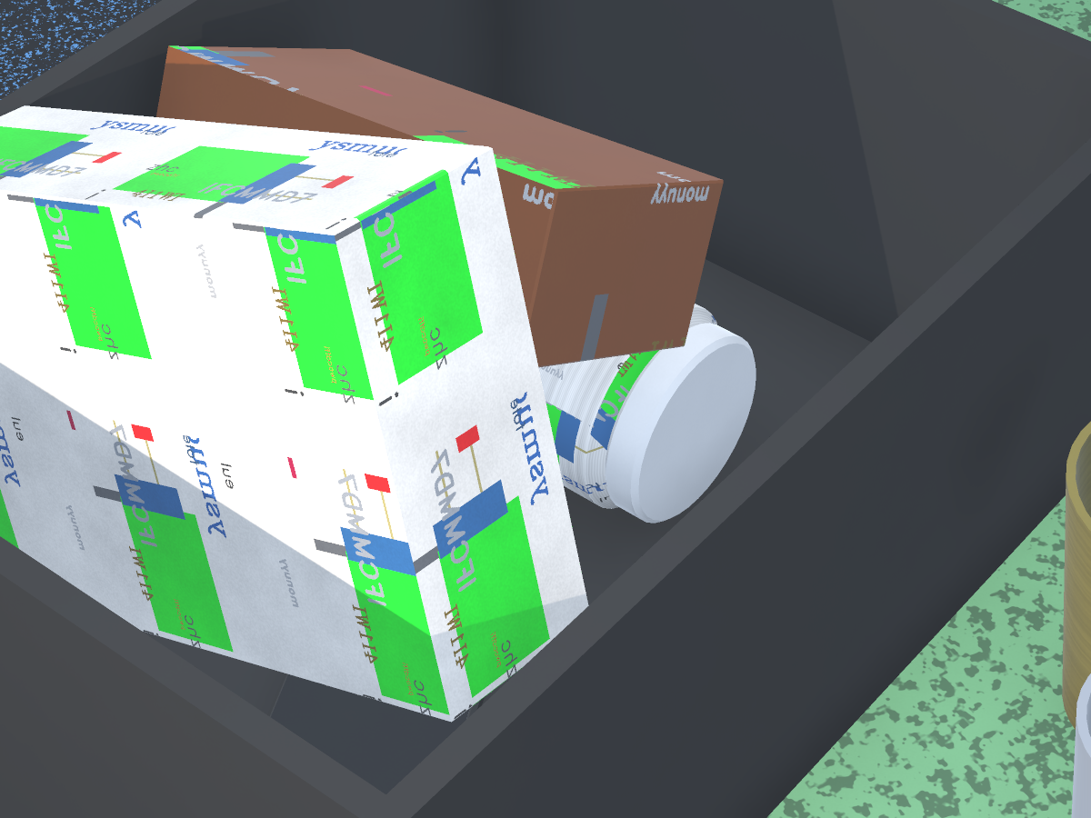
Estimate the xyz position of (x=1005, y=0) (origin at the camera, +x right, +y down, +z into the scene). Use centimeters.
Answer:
(21.4, -19.0, 117.0)

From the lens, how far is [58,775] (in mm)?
726

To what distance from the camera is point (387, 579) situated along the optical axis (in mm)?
700

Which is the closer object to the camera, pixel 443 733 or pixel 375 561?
pixel 375 561

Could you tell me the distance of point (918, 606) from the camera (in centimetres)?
85.4

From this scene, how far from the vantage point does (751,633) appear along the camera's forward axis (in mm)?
741

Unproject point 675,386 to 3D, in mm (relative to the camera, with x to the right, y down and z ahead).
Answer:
(45, -8, 865)

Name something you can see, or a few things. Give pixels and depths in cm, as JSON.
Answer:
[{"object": "box", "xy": [281, 399], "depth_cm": 69.6}]

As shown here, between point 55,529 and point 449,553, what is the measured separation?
0.549 feet

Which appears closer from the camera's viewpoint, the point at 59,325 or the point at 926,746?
the point at 59,325

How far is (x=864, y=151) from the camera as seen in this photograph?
0.937 m

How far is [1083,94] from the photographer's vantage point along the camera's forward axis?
0.855m

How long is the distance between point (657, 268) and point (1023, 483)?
6.51 inches

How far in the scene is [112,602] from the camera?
2.630 feet

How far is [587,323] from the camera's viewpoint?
797mm

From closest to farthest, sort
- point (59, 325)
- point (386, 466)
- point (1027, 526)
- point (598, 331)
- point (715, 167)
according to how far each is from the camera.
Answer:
1. point (386, 466)
2. point (59, 325)
3. point (598, 331)
4. point (1027, 526)
5. point (715, 167)

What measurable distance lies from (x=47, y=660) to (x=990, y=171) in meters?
0.397

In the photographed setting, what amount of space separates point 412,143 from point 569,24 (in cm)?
31.1
